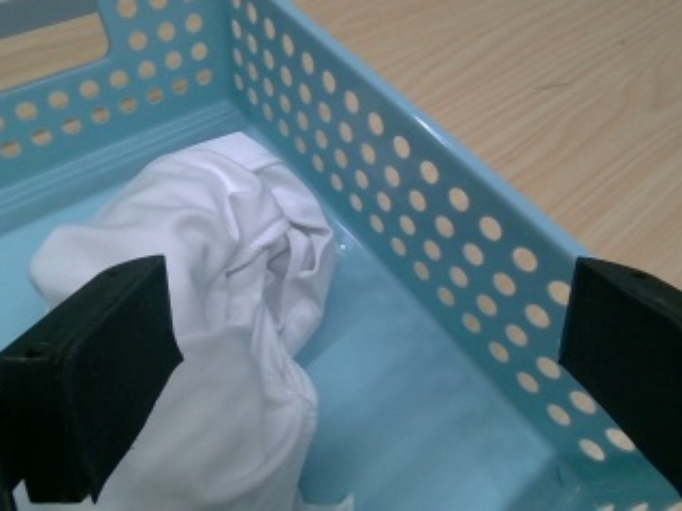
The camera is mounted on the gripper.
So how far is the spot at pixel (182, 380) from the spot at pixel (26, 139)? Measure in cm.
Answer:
Roughly 17.4cm.
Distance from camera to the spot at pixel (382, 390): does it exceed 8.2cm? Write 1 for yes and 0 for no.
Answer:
1
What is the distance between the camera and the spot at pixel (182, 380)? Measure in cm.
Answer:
Roughly 12.0cm.
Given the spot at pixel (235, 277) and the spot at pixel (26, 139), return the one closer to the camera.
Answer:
The spot at pixel (235, 277).
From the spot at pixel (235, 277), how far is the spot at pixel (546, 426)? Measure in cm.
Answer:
Roughly 13.3cm.
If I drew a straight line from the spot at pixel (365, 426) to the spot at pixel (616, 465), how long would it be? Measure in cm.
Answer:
Roughly 8.9cm.
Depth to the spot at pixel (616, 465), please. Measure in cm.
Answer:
Roughly 16.1cm.
